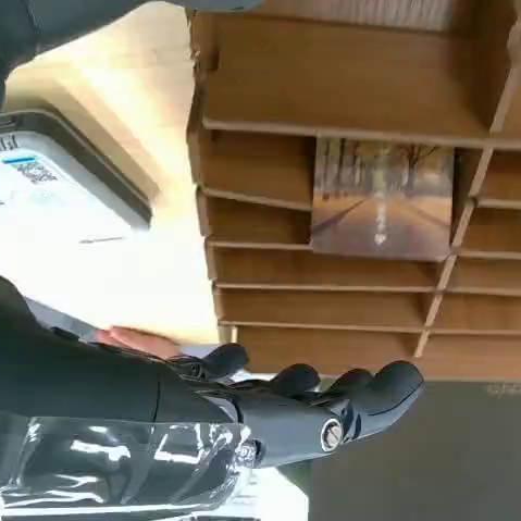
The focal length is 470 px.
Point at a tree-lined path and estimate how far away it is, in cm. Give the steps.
Position in the image: (381, 205)
Edges: (314, 194), (452, 204)
Size in the image = √((452 − 314)² + (204 − 194)²) = 138 px
True size ≈ 5.4 cm
Distance from the camera = focal length × true size ÷ size in the image = 470 × 5.4 ÷ 138 = 18.4 cm
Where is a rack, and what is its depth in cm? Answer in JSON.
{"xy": [495, 98], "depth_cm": 15.5}
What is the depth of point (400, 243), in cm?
18.2
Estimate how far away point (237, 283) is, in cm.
21.0
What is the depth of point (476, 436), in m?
0.368
